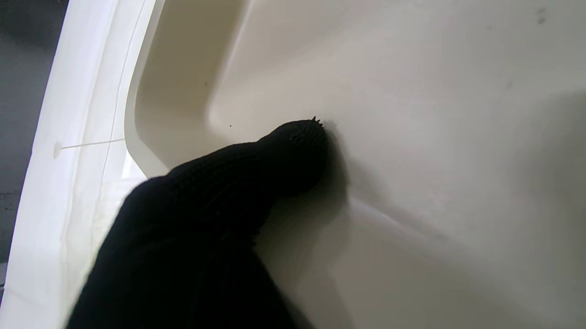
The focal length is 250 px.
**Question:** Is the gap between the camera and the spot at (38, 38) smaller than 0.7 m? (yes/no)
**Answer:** No

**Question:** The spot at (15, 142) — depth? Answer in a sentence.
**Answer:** Measured from the camera, the spot at (15, 142) is 1.84 m away.

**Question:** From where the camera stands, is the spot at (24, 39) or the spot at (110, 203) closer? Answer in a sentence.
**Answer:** In this photo, of the spot at (24, 39) and the spot at (110, 203), the one closer to the camera is the spot at (110, 203).

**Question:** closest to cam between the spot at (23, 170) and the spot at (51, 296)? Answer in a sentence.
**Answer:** Of the spot at (51, 296) and the spot at (23, 170), the one nearer the lens is the spot at (51, 296).

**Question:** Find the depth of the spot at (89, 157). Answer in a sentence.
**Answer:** The spot at (89, 157) has a depth from the camera of 0.48 m.

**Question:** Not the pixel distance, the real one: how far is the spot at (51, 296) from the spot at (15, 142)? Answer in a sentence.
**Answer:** The spot at (51, 296) and the spot at (15, 142) are 2.16 m apart.

